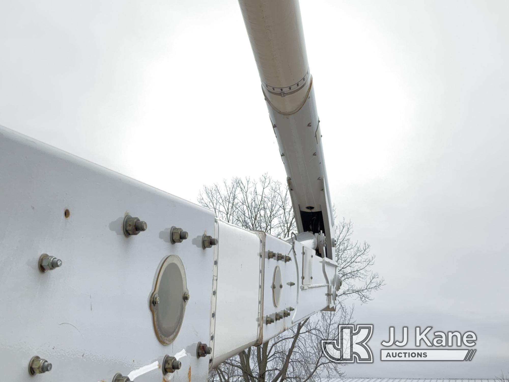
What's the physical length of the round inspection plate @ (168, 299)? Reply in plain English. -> Looks like 14.5 centimetres.
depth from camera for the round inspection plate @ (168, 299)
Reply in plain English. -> Its depth is about 114.7 centimetres.
